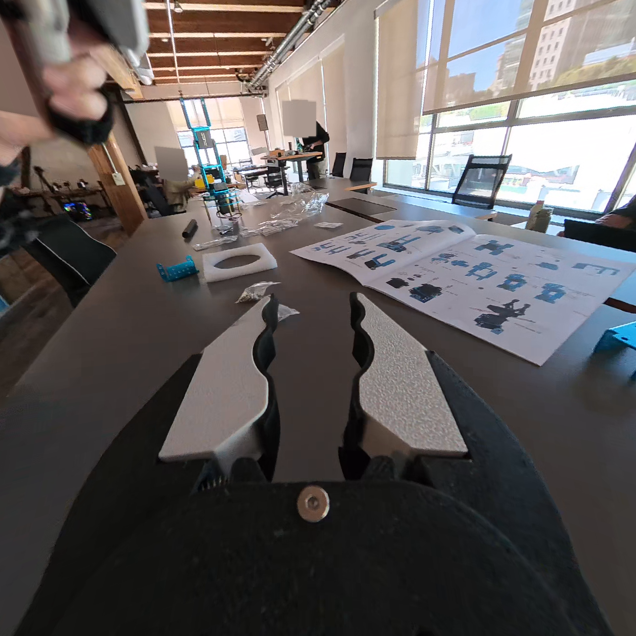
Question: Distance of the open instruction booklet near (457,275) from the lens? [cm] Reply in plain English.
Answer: The open instruction booklet near (457,275) appears at a camera distance of 36.4 cm.

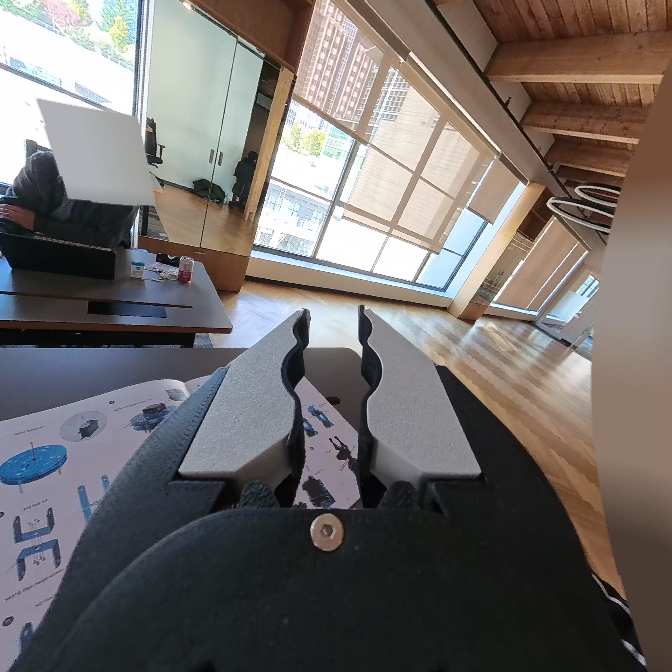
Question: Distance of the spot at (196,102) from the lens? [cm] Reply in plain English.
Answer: The spot at (196,102) appears at a camera distance of 203.4 cm.

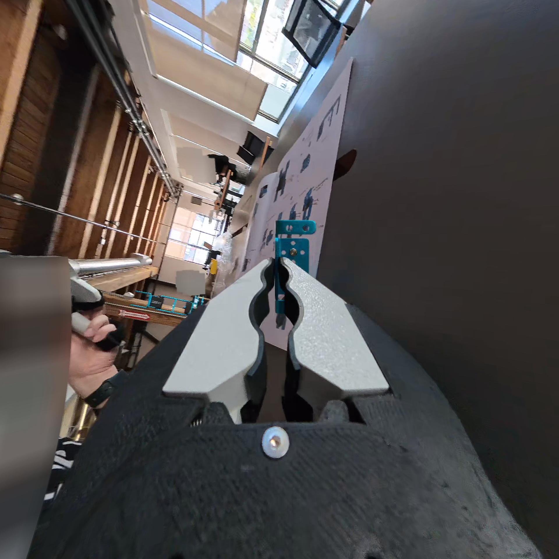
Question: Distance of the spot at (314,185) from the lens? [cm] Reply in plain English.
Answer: The spot at (314,185) appears at a camera distance of 23.8 cm.

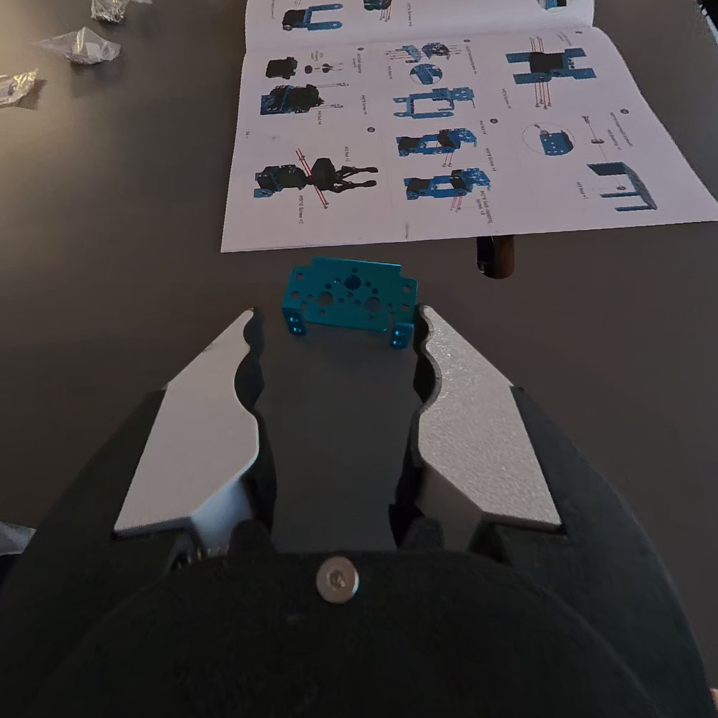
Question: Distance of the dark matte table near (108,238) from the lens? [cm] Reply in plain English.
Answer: The dark matte table near (108,238) appears at a camera distance of 19.7 cm.

